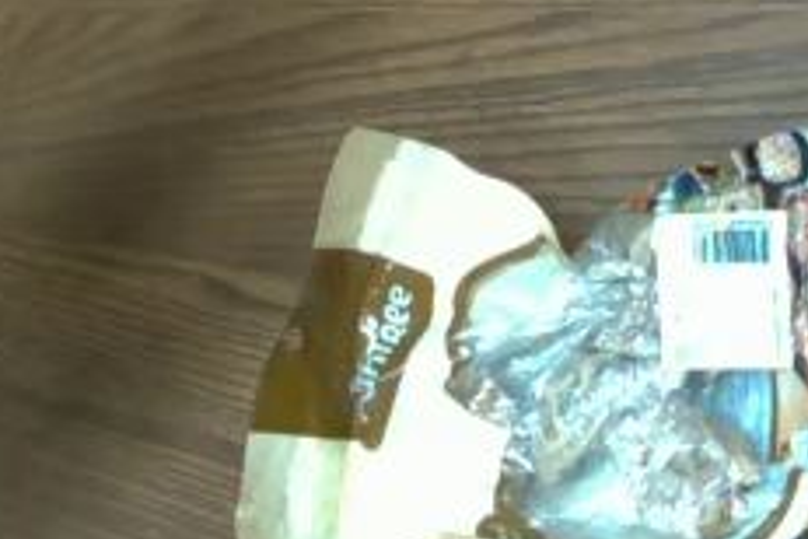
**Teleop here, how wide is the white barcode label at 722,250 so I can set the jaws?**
Approx. 4.0 cm.

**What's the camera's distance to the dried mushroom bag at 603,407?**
Approx. 37.0 cm.

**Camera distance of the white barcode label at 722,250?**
Approx. 36.1 cm.

